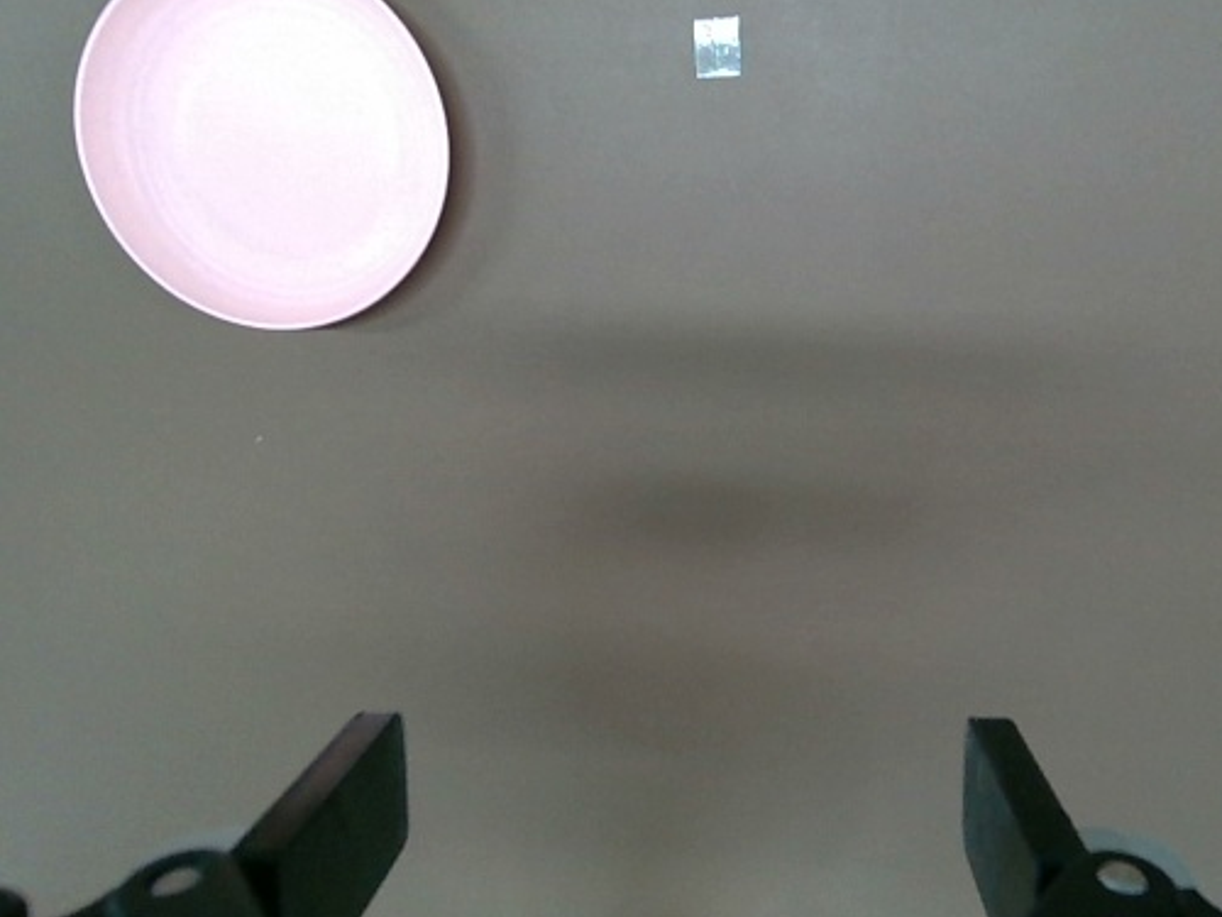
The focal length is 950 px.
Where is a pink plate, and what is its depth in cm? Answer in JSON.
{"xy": [260, 118], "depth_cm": 51.4}
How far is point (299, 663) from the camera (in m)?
0.593
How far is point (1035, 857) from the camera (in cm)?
11.3
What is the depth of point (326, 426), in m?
0.557
